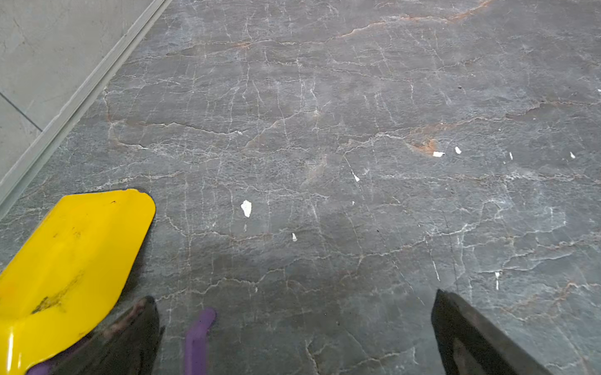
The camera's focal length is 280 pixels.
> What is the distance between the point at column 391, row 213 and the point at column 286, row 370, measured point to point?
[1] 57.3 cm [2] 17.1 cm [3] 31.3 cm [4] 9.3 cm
[4]
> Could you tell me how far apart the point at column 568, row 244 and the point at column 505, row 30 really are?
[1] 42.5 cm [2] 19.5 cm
[2]
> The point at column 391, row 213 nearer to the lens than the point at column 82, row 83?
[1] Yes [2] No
[1]
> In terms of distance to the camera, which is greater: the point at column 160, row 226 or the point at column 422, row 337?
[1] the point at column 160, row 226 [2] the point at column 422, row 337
[1]
